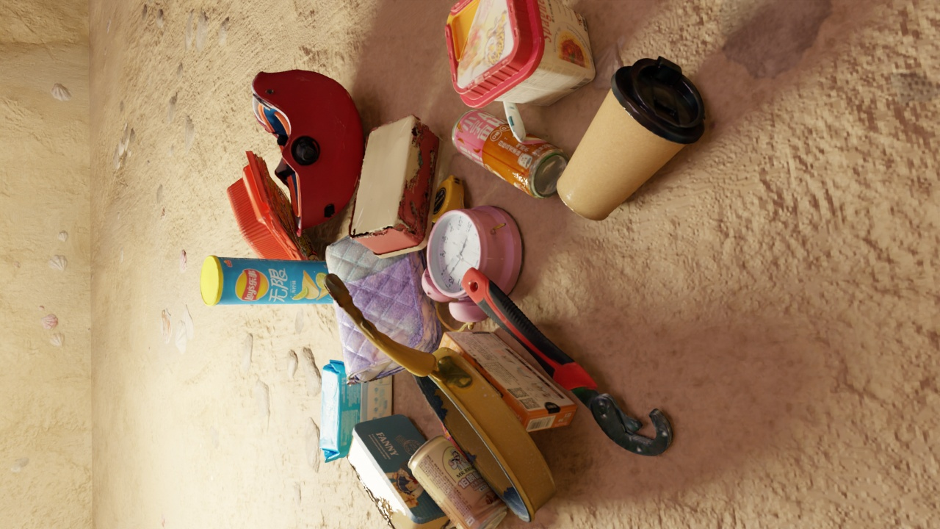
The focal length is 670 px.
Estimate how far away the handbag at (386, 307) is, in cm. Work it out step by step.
Edge pixels: (346, 236), (373, 380)
Physical size across the view ≈ 19.3 cm
Apparent size = √((373 - 346)² + (380 - 236)²) = 147 px
Depth = focal length × physical size / apparent size = 670 × 19.3 / 147 = 88.0 cm
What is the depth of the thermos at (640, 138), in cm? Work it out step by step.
Edge pixels: (558, 195), (692, 82)
Physical size across the view ≈ 15.9 cm
Apparent size = √((692 - 558)² + (195 - 82)²) = 175 px
Depth = focal length × physical size / apparent size = 670 × 15.9 / 175 = 60.9 cm
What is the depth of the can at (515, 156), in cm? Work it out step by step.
Edge pixels: (456, 122), (557, 179)
Physical size across the view ≈ 12.9 cm
Apparent size = √((557 - 456)² + (179 - 122)²) = 116 px
Depth = focal length × physical size / apparent size = 670 × 12.9 / 116 = 74.5 cm
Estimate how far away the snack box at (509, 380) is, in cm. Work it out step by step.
Edge pixels: (464, 331), (563, 426)
Physical size across the view ≈ 14.8 cm
Apparent size = √((563 - 464)² + (426 - 331)²) = 137 px
Depth = focal length × physical size / apparent size = 670 × 14.8 / 137 = 72.4 cm
